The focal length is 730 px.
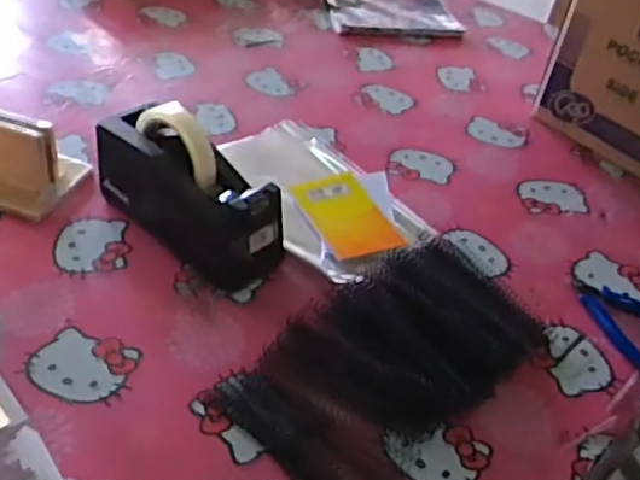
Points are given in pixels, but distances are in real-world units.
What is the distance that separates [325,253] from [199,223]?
0.443 feet

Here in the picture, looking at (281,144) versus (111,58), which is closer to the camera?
(281,144)

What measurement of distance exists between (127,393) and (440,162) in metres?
0.506

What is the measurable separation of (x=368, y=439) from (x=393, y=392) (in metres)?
0.050

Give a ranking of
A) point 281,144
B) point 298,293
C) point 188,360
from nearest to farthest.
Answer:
point 188,360, point 298,293, point 281,144

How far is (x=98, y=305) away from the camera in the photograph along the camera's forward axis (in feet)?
2.118

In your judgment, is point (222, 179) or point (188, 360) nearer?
point (188, 360)

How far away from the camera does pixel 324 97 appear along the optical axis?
100.5cm

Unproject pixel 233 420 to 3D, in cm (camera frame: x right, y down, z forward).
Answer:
(-6.9, 14.2, 56.3)

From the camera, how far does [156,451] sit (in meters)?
0.536

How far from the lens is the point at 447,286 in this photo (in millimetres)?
700

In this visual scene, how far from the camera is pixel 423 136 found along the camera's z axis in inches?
37.81

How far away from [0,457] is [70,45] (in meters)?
0.745

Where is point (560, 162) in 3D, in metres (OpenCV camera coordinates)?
(0.311, -0.100, 0.967)

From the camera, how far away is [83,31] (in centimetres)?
106.1

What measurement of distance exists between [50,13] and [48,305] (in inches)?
25.01

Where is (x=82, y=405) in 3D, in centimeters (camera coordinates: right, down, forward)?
(-18.7, 13.0, 55.5)

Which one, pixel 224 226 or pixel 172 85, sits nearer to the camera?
pixel 224 226

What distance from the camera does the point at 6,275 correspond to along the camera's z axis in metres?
0.651

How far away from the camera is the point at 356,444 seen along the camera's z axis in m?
0.571

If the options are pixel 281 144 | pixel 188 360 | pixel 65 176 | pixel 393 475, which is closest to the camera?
pixel 393 475

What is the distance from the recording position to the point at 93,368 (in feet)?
1.925

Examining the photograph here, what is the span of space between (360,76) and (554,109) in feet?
0.902
